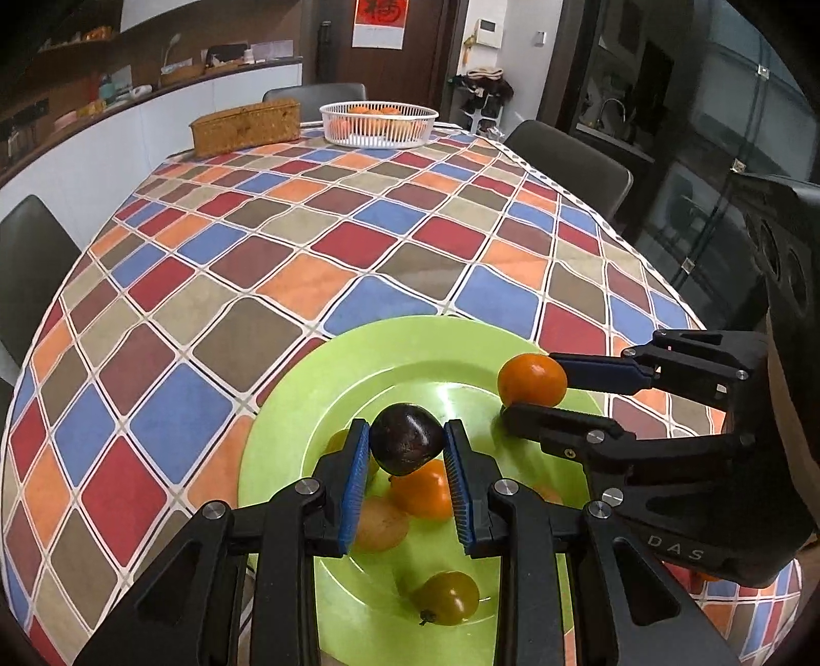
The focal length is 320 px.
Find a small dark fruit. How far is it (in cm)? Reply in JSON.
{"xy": [405, 435], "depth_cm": 11.2}
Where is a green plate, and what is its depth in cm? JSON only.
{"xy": [442, 363], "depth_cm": 20.4}
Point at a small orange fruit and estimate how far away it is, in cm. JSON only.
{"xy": [528, 378], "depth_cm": 14.2}
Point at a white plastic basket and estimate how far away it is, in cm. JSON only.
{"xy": [408, 128], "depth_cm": 53.0}
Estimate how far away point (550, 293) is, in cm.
28.9
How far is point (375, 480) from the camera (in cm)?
15.8
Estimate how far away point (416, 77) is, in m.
1.569
